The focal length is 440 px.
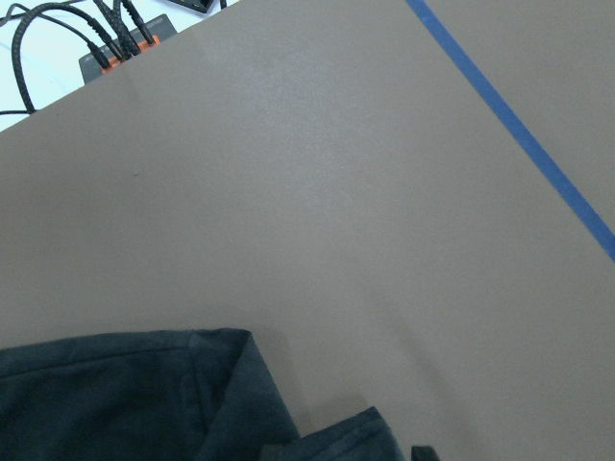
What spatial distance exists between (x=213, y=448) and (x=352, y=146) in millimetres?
185

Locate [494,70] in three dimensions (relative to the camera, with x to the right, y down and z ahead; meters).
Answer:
(0.118, -0.100, 0.281)

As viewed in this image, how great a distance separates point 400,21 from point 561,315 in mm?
208

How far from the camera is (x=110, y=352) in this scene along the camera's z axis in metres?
0.249

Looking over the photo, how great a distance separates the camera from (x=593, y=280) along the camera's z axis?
241mm

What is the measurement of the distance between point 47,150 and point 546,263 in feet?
1.031

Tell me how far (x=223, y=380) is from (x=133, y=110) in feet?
0.602

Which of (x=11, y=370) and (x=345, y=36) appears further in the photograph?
(x=345, y=36)

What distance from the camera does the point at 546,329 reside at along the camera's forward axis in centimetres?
23.7

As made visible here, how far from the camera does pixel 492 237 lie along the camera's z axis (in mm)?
253

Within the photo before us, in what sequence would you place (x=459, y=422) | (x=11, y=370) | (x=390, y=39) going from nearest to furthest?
(x=459, y=422) → (x=11, y=370) → (x=390, y=39)

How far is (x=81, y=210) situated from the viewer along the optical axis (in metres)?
0.278

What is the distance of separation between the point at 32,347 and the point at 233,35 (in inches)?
9.14

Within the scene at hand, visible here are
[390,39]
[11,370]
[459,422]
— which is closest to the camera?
[459,422]

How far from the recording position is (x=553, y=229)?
251 millimetres

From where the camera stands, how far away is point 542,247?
249mm

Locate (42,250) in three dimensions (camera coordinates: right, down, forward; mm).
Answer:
(-163, 13, 273)

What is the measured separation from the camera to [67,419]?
0.242 meters

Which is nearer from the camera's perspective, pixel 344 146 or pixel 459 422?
pixel 459 422

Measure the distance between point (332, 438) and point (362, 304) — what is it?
0.070m

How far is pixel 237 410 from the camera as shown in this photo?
22.8 centimetres

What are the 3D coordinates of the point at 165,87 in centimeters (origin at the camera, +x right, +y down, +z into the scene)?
(-9.6, -9.5, 29.7)

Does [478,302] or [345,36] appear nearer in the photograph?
[478,302]
